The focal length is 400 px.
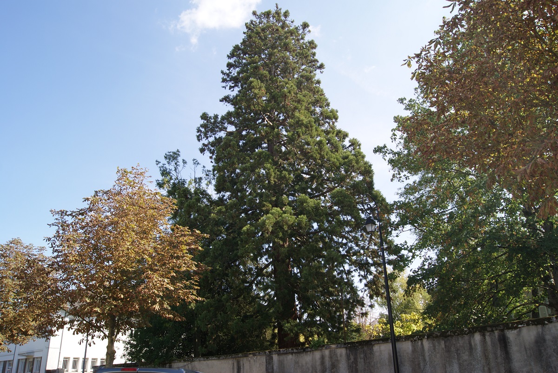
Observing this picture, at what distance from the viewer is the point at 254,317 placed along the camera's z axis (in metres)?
16.5

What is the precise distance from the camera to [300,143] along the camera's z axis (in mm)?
19609

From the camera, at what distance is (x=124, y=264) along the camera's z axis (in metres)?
13.1

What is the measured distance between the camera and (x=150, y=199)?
593 inches

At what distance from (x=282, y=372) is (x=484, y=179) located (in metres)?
9.59

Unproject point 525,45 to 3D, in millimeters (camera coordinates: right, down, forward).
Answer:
(5013, -2863, 8203)

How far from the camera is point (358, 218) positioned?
17156 millimetres

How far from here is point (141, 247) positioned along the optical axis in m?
13.6

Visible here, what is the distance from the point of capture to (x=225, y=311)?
16531mm

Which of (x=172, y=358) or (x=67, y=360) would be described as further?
(x=67, y=360)

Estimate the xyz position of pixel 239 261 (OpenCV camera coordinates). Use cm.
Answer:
(-172, 327, 1750)

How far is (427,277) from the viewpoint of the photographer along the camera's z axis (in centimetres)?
1575

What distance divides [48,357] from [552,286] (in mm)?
40520

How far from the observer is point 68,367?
3878cm

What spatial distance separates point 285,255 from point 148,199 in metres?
5.86

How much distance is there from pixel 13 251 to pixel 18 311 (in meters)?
6.58

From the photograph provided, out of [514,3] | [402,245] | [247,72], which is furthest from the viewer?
[247,72]

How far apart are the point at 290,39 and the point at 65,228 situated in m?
16.1

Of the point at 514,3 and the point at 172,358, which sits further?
the point at 172,358

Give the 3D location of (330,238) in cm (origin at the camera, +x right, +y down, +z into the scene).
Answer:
(220, 223, 1712)

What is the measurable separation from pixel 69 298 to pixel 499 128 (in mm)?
13478

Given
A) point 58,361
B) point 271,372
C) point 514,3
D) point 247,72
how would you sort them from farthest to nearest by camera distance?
point 58,361 → point 247,72 → point 271,372 → point 514,3

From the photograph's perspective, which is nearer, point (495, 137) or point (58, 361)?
point (495, 137)
